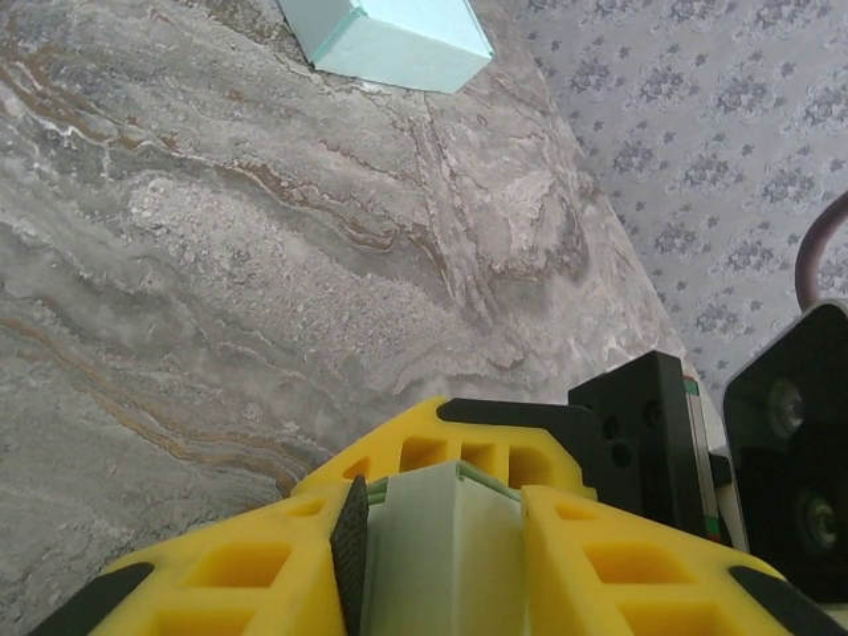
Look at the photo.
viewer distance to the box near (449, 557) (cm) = 7.5
